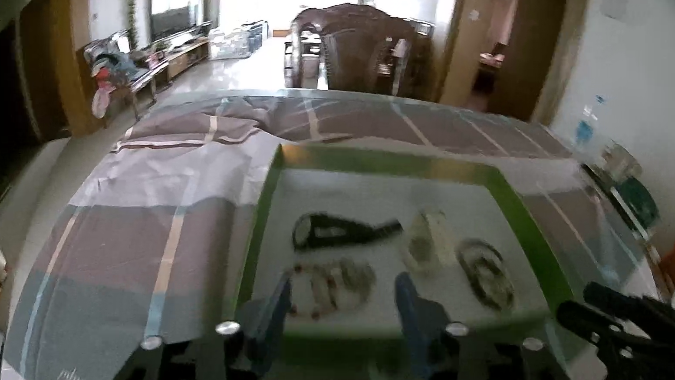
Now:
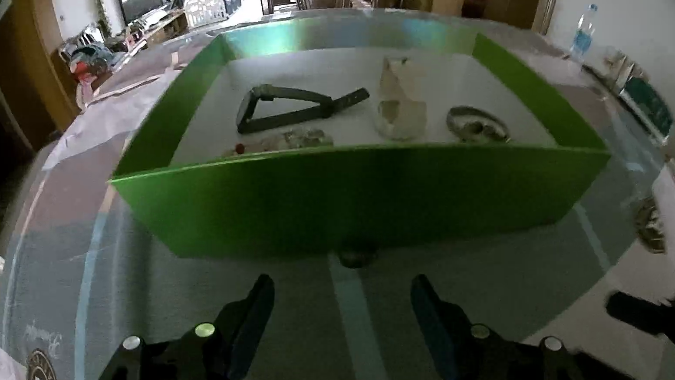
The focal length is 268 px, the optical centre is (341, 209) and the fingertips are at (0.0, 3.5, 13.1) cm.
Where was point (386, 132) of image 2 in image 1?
[412, 266]
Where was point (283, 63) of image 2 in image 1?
[332, 182]
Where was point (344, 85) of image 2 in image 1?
[381, 210]
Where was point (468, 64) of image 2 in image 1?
[480, 193]
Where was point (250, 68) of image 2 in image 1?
[303, 180]
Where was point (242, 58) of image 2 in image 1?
[296, 169]
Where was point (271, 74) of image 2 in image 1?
[322, 189]
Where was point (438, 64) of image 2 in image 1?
[456, 193]
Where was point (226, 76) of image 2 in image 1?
[282, 184]
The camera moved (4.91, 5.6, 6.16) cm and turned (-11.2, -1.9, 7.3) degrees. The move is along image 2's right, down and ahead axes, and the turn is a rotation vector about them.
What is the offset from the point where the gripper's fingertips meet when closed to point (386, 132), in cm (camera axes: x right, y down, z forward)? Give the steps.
Match in image 1: (412, 266)
Lens distortion: too large to triangulate
Depth by eye ≈ 19.9 cm
Right of the camera ≈ 3.5 cm
Down from the camera ≈ -6.0 cm
Offset = (right, down, depth) − fingertips = (3.5, -6.0, 19.9) − (0.0, 3.5, 13.1) = (3.5, -9.5, 6.8) cm
Would closing now pinch that exact spot? no
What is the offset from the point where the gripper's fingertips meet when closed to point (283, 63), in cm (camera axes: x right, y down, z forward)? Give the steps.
Match in image 1: (332, 182)
Lens distortion: too large to triangulate
Depth by eye ≈ 23.2 cm
Right of the camera ≈ -5.7 cm
Down from the camera ≈ -14.5 cm
Offset = (right, down, depth) − fingertips = (-5.7, -14.5, 23.2) − (0.0, 3.5, 13.1) = (-5.7, -18.0, 10.1) cm
Would closing now pinch that exact spot? no
